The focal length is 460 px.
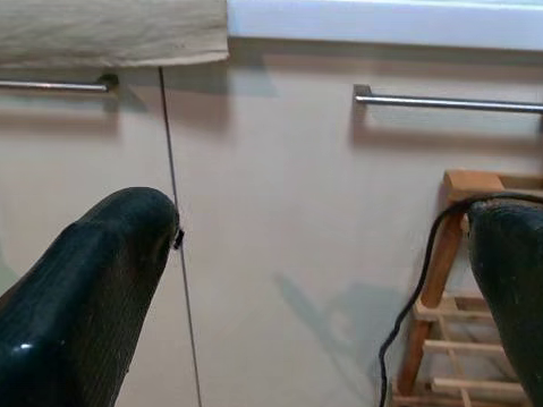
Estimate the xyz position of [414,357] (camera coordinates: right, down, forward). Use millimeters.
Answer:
(183, 197, 600)

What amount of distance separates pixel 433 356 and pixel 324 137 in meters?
0.347

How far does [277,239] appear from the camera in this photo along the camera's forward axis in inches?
21.65

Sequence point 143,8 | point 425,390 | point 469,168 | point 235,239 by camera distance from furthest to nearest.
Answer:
point 425,390
point 235,239
point 469,168
point 143,8

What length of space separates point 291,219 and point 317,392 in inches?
13.98

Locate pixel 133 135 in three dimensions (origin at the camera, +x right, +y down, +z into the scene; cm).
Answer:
(-14.6, -7.2, 48.2)

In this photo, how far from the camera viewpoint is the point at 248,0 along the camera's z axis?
39.0 cm

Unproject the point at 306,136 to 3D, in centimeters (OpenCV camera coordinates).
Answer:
(3.6, -7.0, 46.8)

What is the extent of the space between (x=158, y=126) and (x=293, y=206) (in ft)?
0.560

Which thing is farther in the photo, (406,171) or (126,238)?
(406,171)

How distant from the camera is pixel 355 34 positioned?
398 mm

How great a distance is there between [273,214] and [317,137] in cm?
11.0

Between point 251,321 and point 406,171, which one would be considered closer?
point 406,171

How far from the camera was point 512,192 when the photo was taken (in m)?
0.458

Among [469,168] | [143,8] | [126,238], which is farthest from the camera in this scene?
[469,168]

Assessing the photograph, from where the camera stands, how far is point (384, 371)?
0.642m

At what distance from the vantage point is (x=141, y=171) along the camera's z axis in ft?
1.668

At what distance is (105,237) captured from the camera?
7.5 centimetres

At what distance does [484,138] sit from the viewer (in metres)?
0.453

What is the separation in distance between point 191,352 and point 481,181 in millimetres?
473

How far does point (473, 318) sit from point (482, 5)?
334mm

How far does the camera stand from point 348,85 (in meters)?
0.433

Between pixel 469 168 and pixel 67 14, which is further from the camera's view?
pixel 469 168
